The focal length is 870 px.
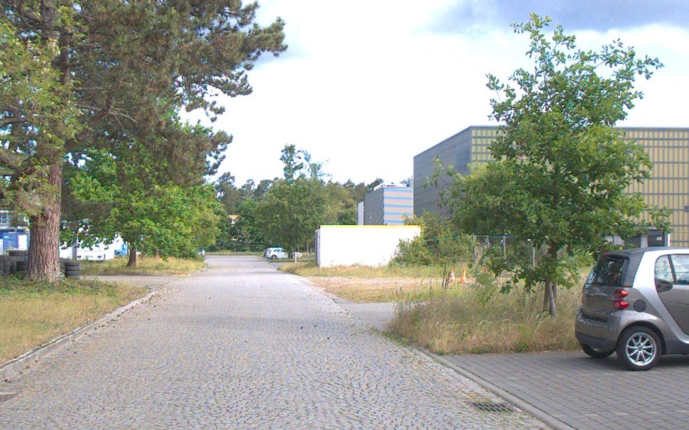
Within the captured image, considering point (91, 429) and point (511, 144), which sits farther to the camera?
point (511, 144)

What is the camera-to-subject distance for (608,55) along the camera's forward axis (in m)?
15.4

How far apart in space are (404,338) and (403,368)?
3693mm

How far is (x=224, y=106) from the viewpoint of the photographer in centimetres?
2814

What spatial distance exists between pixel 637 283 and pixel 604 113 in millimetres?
4885

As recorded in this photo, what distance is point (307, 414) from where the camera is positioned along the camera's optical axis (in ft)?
26.8

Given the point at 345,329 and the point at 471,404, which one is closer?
the point at 471,404

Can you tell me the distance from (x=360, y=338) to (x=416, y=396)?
5.87m

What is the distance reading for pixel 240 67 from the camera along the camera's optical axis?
3151 cm

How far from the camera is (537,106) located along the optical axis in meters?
15.9

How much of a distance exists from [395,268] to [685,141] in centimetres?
3220

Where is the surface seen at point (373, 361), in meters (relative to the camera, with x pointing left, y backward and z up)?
(-0.42, -12.34, -1.98)

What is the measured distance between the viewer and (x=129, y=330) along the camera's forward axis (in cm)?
1667

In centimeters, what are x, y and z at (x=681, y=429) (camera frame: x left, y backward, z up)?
(-303, -801, -185)

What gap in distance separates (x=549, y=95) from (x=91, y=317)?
1014cm

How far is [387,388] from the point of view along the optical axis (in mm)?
9971

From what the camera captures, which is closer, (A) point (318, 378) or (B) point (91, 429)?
(B) point (91, 429)

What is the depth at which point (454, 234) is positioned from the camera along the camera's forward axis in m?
53.9

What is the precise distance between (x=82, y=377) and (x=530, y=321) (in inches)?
288

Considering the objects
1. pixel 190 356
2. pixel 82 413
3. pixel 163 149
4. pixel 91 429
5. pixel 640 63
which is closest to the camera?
pixel 91 429

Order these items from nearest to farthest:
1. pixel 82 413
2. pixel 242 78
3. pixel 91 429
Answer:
pixel 91 429, pixel 82 413, pixel 242 78

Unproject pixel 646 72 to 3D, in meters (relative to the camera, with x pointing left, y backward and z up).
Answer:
(-5.11, -15.26, 2.30)

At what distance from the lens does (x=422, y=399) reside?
931 cm
